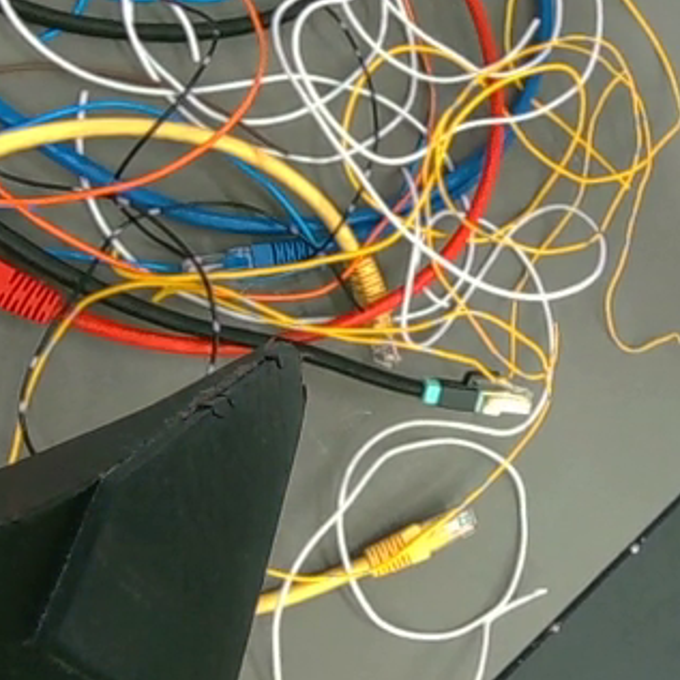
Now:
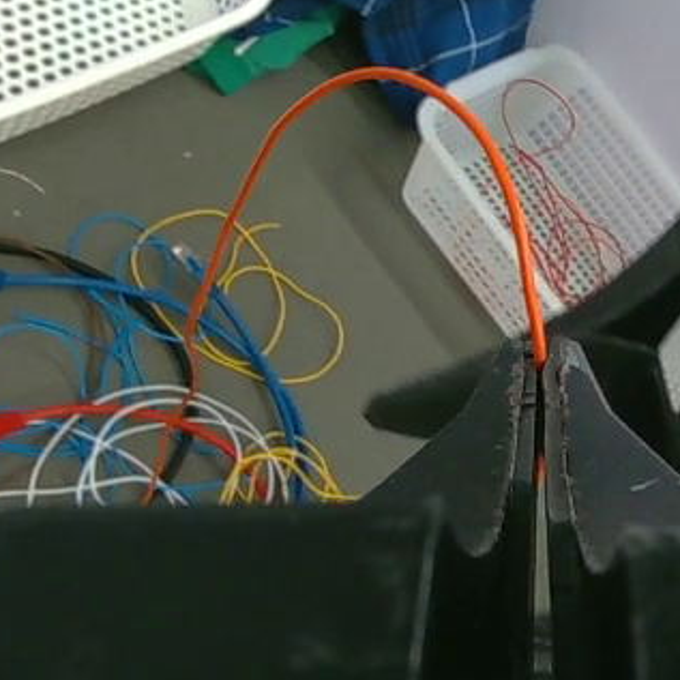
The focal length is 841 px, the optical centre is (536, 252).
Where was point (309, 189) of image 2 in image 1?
out of view
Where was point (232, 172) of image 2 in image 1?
out of view
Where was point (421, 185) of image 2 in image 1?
out of view
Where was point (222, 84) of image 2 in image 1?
out of view
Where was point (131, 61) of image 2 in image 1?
out of view
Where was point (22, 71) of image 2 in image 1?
out of view
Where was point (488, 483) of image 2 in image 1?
on the gripper
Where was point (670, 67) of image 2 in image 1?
out of view
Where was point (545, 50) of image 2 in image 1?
out of view
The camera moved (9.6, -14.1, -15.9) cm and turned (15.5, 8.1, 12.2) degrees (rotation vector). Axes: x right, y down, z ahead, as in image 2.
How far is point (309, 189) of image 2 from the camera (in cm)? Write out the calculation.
Match in image 1: out of view, so can't triangulate
Estimated depth ≈ 68.5 cm
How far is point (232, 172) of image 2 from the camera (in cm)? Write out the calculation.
Match in image 1: out of view, so can't triangulate
Estimated depth ≈ 64.7 cm
